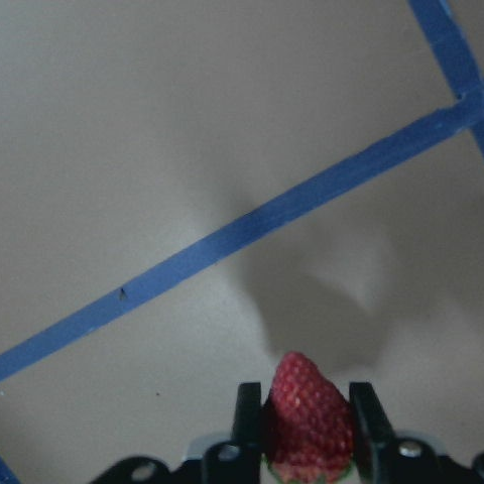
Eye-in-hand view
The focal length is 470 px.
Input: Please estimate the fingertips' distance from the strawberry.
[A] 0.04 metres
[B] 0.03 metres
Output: [B] 0.03 metres
